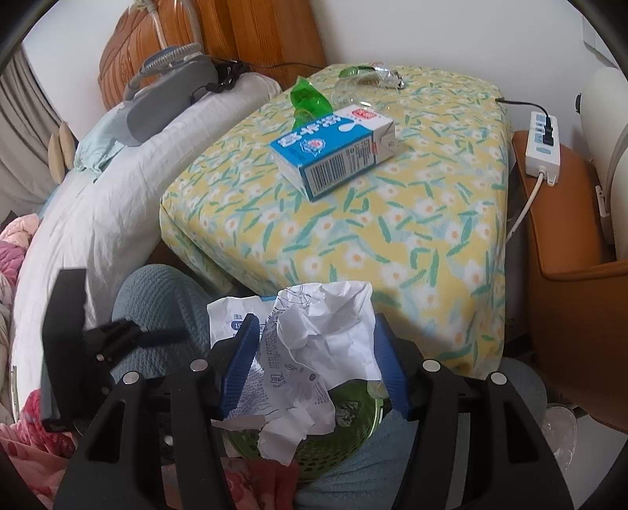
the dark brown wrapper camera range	not visible
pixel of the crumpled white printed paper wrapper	<314, 333>
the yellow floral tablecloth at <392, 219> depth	7 inches
